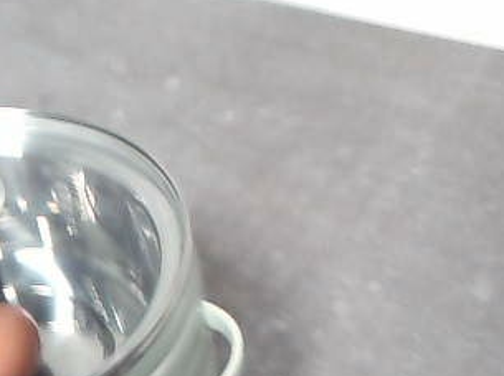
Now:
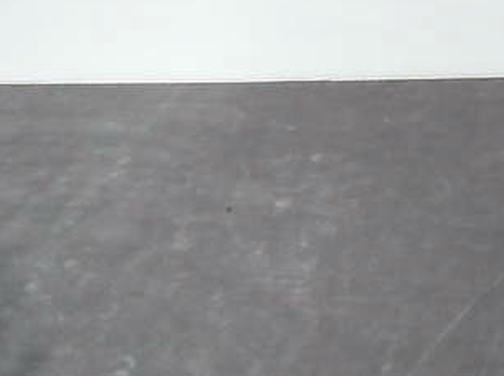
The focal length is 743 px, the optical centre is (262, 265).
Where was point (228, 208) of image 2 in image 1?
out of view
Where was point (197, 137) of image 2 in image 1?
[503, 137]
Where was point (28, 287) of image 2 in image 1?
[337, 307]
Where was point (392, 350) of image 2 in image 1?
out of view
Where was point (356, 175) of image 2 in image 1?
out of view
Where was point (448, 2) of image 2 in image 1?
out of view
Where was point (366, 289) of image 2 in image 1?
out of view
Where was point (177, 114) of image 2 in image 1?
[483, 95]
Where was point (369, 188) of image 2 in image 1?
out of view
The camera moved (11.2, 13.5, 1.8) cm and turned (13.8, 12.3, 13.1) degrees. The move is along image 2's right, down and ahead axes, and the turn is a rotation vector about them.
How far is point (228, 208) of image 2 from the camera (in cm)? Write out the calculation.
In image 1: out of view, so can't triangulate
Estimated depth: about 54.6 cm
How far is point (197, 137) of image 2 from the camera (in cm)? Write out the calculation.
In image 1: (503, 137)
Lens distortion: small
Without the rotation = (503, 137) rotated by (-13.8, -12.3, -13.1) degrees = (321, 287)
Parallax in y = 287 - 137 = 150 px
Pixels from centre = 287 - 265 = 22 px
Depth = (focal length * move down - pixels from centre * move ahead) / parallax = (743 * 13.5 - 22 * 1.8) / 150 = (10030.5 - 39.6) / 150 = 9990.9 / 150 = 66.6 cm
